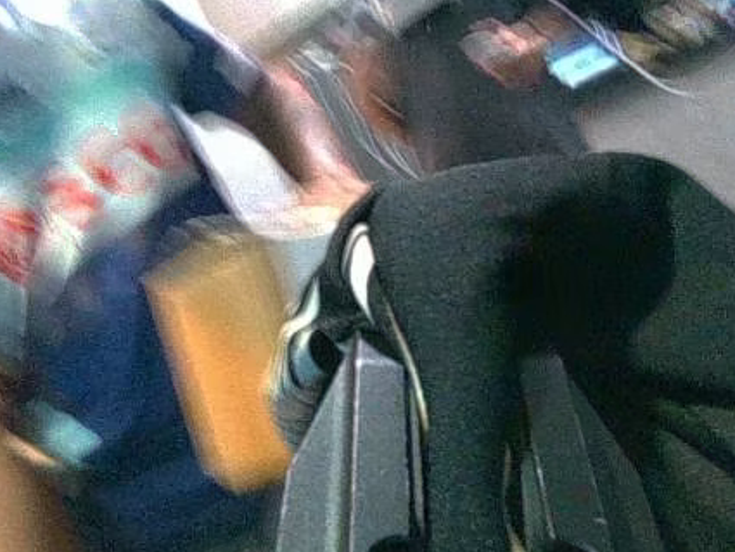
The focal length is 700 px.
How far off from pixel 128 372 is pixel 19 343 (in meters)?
0.096

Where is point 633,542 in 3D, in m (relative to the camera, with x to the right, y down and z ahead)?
(0.027, 0.027, 0.073)

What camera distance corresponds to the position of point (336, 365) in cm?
10.3

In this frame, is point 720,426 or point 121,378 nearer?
point 720,426

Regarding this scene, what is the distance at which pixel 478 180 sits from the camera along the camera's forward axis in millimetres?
103

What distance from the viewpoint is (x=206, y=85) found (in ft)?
2.488

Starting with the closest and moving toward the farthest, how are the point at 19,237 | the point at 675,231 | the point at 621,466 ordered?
the point at 621,466, the point at 675,231, the point at 19,237

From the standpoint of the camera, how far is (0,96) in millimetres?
584

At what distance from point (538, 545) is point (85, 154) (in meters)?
0.623

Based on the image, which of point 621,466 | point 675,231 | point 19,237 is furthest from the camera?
point 19,237

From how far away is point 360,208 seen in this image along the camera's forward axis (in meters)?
0.102

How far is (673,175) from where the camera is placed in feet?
0.382

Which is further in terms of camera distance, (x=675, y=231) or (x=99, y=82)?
(x=99, y=82)

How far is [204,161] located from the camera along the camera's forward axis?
2.357 feet

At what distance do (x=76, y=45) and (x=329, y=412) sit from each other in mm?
643

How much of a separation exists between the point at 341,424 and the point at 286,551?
14 millimetres

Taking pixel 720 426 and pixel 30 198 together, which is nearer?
pixel 720 426

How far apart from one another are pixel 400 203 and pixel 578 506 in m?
0.047

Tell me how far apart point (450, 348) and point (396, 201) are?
1.01 inches

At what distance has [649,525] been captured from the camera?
7.5 cm

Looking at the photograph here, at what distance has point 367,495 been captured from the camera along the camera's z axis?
0.073m

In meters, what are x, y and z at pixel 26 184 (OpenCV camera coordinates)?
(-0.291, -0.079, 0.588)

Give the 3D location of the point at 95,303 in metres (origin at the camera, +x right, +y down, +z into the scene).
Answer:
(-0.238, 0.023, 0.613)
